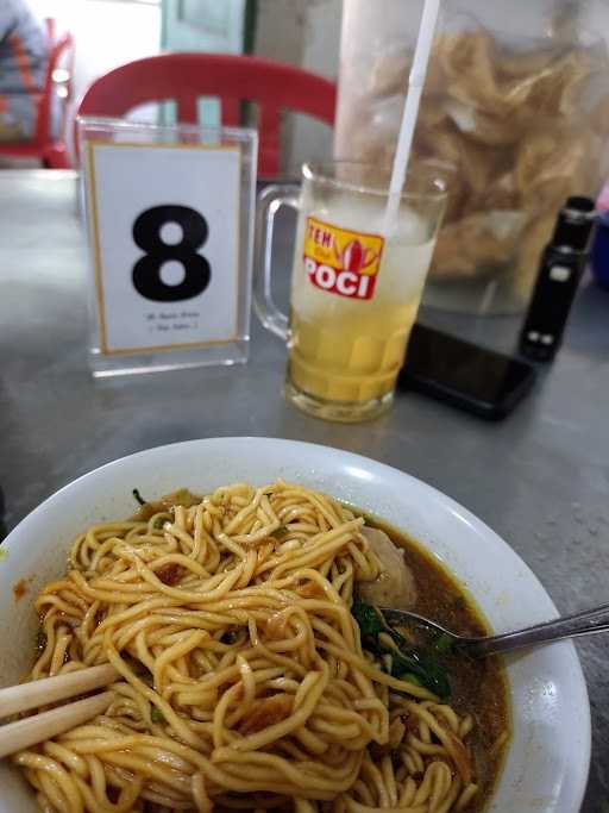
- how wide the glass mug is? Tell me briefly.
- Just about 8.7 centimeters.
- I'd like to know the width of the white sign card at pixel (x=169, y=244). Tell me briefly.
- Around 8.6 centimeters across.
- Is the black smartphone farther from the camera than the green vegetable at pixel (x=399, y=652), or is it the other way around? Answer in a sentence.
- The black smartphone lies farther out.
- Order the glass mug and the meatball by distance to the camera: which is closest? Answer in a sentence.
- That would be the meatball.
- How far does the camera sit from the white sign card at pixel (x=169, y=244)? Answer in a sentence.
- The depth is 50.4 centimeters.
- Quick check: how far is the white sign card at pixel (x=169, y=244) from the meatball at pixel (x=389, y=576)? Tell me briefly.
- 21.8 centimeters
